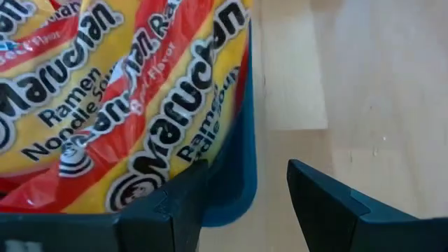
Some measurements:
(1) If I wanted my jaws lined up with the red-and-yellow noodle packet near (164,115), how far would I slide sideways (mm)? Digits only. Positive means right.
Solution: -33
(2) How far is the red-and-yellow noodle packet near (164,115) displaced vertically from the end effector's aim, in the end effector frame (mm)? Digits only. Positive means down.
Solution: -31
